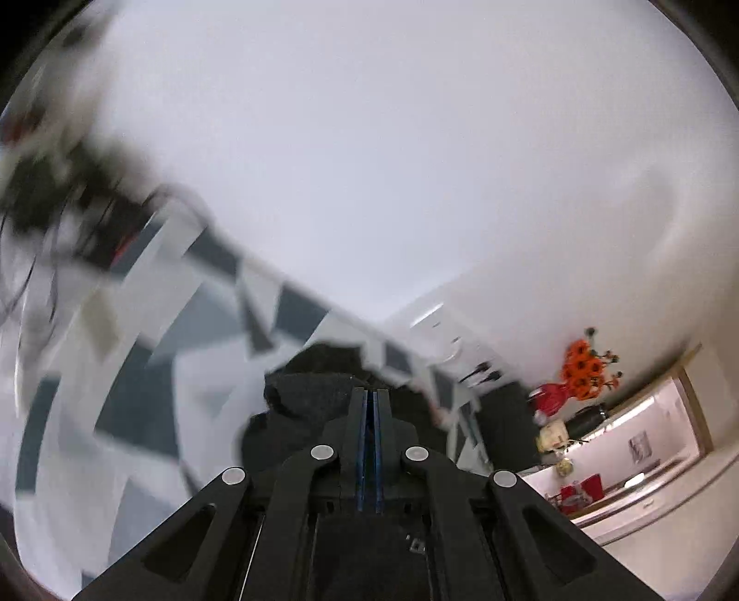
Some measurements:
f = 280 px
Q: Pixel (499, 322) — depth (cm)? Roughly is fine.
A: 60 cm.
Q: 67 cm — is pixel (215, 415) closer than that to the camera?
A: Yes.
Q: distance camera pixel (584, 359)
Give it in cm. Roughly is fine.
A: 66 cm.
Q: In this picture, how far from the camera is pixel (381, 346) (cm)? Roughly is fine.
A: 61 cm.
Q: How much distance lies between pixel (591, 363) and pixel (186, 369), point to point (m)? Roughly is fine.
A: 0.95 m.
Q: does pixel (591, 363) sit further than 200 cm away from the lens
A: No.
